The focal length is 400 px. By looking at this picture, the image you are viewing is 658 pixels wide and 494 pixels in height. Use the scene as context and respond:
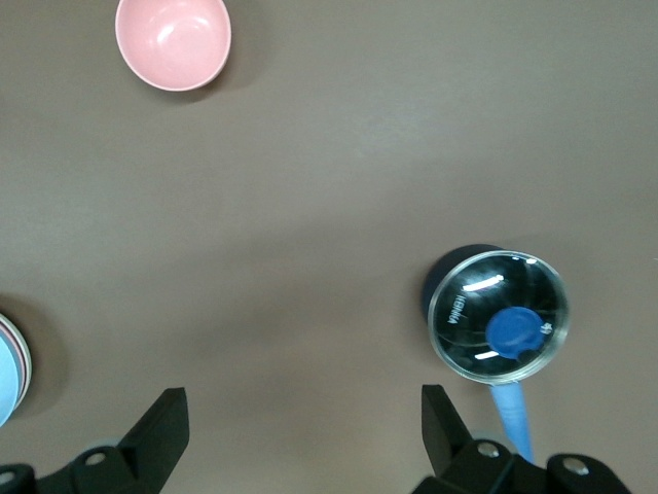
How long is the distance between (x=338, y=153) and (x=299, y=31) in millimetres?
163

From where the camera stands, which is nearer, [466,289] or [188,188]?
[466,289]

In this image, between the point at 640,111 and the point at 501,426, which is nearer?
the point at 640,111

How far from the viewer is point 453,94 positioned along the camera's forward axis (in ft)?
1.71

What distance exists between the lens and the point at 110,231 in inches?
22.20

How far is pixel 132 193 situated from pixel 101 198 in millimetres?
45

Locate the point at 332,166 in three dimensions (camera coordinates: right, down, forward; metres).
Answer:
(0.001, -0.112, 0.541)

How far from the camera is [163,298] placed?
1.899ft

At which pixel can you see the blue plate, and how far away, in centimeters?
(8, 368), 54.8 centimeters

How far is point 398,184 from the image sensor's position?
0.54 m

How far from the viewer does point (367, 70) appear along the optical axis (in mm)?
518

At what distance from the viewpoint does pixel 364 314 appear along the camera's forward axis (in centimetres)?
57.5

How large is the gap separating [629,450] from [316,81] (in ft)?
2.33

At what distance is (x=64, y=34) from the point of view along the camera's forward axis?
1.706 ft

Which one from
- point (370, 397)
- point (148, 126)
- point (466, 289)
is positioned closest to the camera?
point (466, 289)

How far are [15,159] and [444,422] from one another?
0.66m

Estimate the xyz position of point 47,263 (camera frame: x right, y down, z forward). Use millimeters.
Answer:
(-413, 22, 573)

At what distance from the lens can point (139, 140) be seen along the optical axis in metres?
0.54
